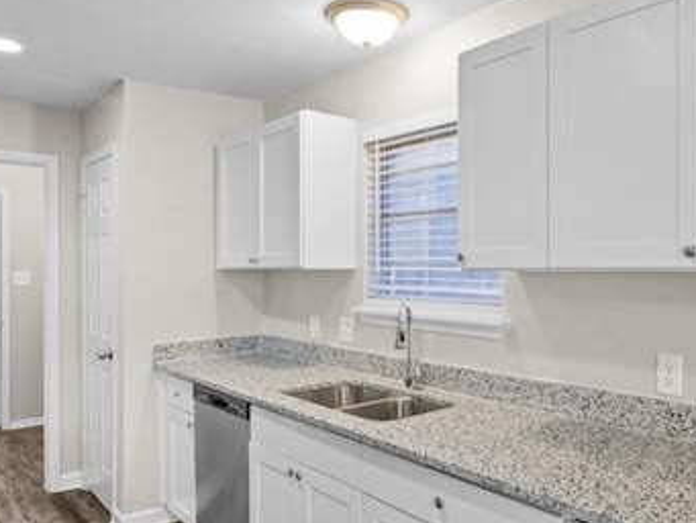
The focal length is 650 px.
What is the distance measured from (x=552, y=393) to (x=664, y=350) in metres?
0.44

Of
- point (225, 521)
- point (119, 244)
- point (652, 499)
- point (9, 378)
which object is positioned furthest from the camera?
point (9, 378)

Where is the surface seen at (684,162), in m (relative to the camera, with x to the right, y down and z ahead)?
(0.81, -0.24, 1.49)

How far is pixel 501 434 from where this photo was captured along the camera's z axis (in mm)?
1941

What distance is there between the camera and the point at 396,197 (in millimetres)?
3051

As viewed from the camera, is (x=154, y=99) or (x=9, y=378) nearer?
(x=154, y=99)

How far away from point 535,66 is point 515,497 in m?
1.20

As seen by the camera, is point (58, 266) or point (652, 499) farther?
point (58, 266)

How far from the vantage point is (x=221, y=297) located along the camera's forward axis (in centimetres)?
390

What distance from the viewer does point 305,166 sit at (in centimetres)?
310

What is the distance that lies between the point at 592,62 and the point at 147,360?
277 cm

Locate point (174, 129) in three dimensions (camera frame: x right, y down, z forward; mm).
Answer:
(-932, -719, 3758)

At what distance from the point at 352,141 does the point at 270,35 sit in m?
0.62

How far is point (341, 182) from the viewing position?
320 cm

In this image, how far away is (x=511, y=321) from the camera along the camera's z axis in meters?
2.39

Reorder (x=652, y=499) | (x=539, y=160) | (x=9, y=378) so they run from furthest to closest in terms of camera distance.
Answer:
(x=9, y=378)
(x=539, y=160)
(x=652, y=499)

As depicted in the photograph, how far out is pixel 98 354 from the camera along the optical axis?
3918 mm

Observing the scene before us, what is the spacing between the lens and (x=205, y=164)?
12.7 feet

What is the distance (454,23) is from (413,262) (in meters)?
1.03

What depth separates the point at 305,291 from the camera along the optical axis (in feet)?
12.1

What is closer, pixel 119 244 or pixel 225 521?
pixel 225 521

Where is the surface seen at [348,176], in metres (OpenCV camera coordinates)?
(0.01, -0.41, 3.21)

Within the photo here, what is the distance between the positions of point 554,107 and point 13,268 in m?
5.36
